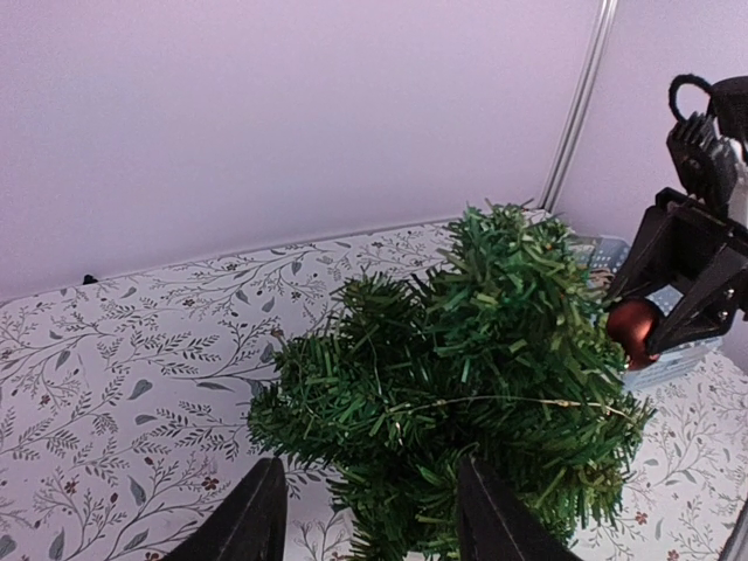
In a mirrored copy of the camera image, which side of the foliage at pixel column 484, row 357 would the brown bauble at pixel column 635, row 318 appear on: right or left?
Left.
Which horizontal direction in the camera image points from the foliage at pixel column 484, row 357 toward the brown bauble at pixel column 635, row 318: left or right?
Right.
